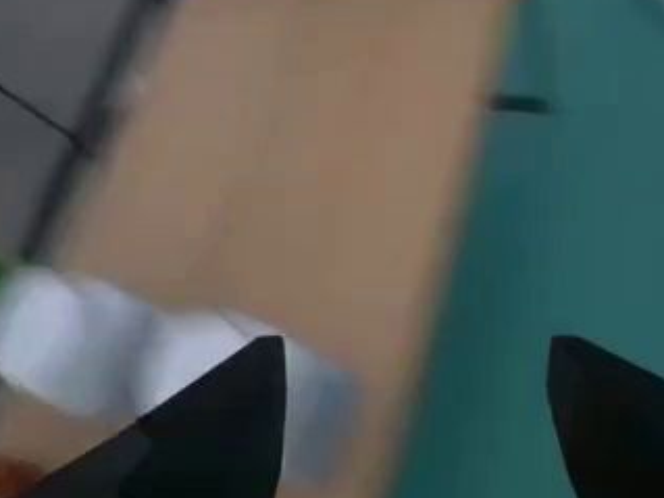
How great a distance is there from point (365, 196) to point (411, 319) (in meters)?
0.061

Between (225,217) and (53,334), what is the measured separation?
11.2 cm

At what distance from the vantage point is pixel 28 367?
8.92 inches

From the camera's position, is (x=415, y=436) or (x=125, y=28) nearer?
(x=415, y=436)

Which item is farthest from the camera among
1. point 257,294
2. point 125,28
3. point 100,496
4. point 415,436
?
point 125,28

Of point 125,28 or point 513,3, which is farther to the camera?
point 125,28

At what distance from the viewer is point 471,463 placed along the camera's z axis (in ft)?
1.255

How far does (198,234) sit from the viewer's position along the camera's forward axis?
32.4cm

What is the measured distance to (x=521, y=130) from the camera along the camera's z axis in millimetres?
446

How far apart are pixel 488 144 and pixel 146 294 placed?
0.817ft

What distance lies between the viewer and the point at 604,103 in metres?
0.430

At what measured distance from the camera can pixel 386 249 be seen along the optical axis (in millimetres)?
286

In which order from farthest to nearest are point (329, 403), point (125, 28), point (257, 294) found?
point (125, 28), point (257, 294), point (329, 403)

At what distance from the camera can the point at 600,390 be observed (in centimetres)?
8.6

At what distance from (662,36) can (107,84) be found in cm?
169.5

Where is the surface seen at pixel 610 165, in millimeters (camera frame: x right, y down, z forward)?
(175, -52, 415)

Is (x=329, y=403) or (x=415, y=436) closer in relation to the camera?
(x=329, y=403)

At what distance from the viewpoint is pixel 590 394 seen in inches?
3.47

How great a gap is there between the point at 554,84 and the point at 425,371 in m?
0.210

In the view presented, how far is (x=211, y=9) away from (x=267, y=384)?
32.9cm

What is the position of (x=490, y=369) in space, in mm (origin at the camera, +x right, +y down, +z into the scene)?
(95, 72, 398)

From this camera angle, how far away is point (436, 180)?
0.947 feet

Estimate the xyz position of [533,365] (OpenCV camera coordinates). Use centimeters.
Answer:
(11.8, 6.8, 39.0)
